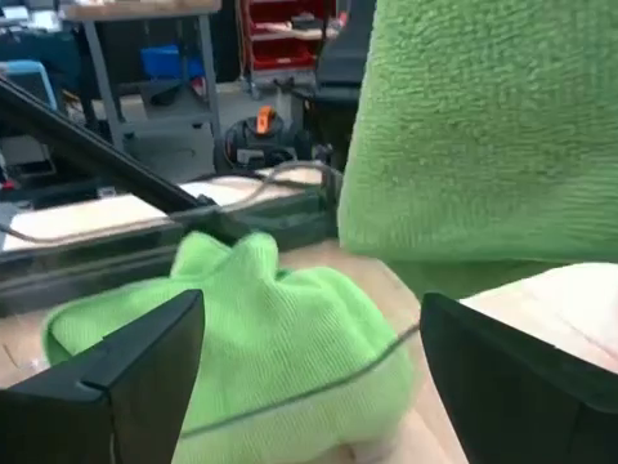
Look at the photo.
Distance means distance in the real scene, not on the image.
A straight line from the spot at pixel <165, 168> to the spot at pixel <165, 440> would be 2.491 m long.
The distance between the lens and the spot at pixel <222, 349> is 0.200 m.
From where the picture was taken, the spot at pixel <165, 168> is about 2.395 m away.
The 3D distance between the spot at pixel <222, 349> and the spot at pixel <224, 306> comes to 0.021 m.
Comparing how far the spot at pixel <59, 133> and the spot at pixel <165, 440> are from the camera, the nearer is the spot at pixel <165, 440>.
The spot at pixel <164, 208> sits 0.319 m from the camera.
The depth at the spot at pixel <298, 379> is 0.194 m.
